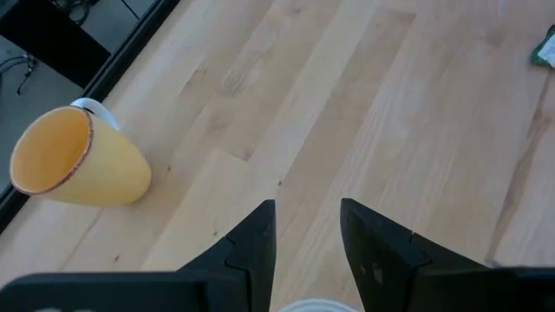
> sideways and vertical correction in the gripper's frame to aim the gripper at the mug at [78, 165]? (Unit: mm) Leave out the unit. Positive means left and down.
(179, 29)
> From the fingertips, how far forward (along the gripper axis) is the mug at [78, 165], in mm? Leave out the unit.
120
